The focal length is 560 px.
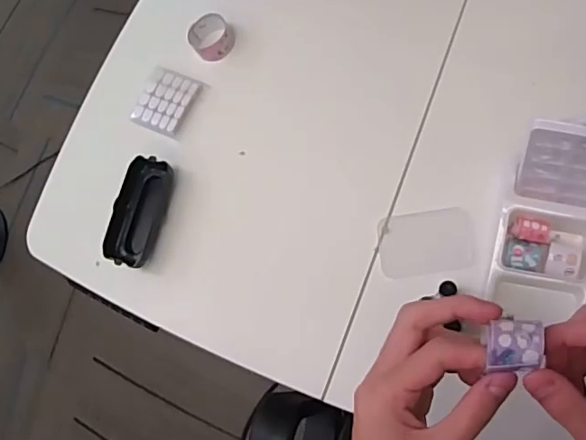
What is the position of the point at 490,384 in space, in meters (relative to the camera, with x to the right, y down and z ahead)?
(0.101, 0.088, 0.270)

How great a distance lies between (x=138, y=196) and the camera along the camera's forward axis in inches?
22.91

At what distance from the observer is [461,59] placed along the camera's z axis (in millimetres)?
525

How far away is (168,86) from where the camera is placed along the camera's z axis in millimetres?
607

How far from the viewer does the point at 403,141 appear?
52.0cm

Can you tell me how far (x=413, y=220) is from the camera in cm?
49.8

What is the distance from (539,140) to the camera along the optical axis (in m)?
0.38

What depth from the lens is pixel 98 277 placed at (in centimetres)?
59.1

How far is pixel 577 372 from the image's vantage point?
300 millimetres

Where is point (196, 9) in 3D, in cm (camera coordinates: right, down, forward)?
(-12.3, -25.1, 63.4)

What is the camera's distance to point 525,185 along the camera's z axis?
0.43 meters
